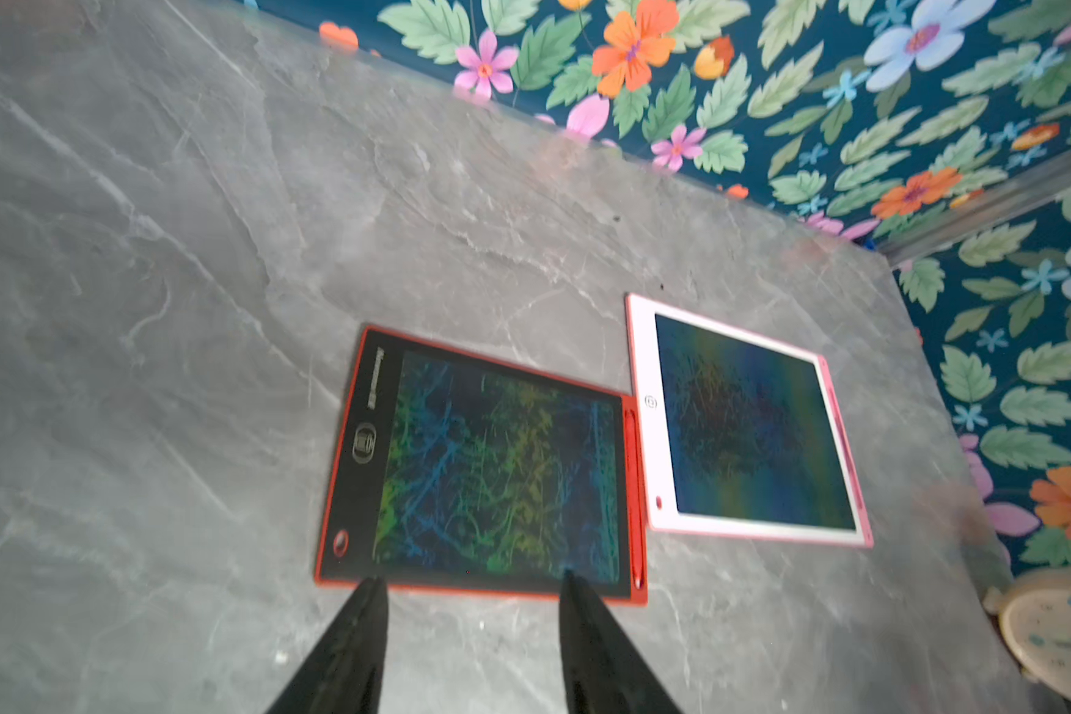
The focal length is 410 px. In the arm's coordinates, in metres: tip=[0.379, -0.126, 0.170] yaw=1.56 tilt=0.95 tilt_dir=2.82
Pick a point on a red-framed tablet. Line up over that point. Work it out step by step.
Red-framed tablet: at (486, 484)
Where the gripper would land: (374, 575)
Error right in the picture ≈ 0.065 m
Error up in the picture ≈ 0.049 m
Picture right, in the arm's axes = (cos(yaw), sin(yaw)) = (cos(1.56), sin(1.56)) = (0.011, 1.000)
Picture up, in the arm's axes = (-sin(yaw), cos(yaw)) = (-1.000, 0.011)
Move = error right * picture right + error up * picture up = 0.065 * (0.011, 1.000) + 0.049 * (-1.000, 0.011) = (-0.048, 0.066) m
New position = tip + move = (0.379, -0.126) + (-0.048, 0.066) = (0.331, -0.060) m
Length of the move = sqrt((-0.048)^2 + 0.066^2) = 0.082 m
Already lined up (within 0.02 m)? 0.082 >= 0.02, so no
